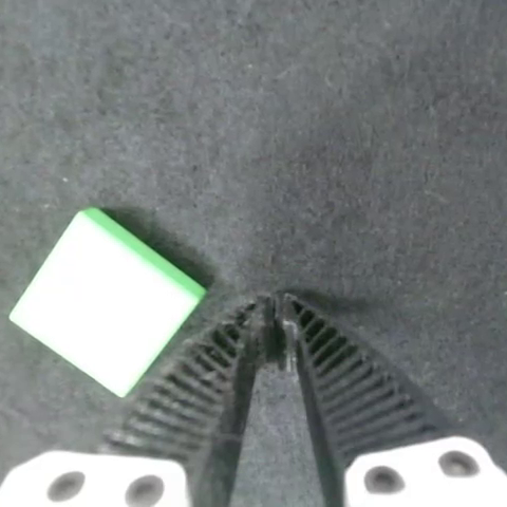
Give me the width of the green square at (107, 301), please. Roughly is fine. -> The physical width of the green square at (107, 301) comes out to 35 millimeters.
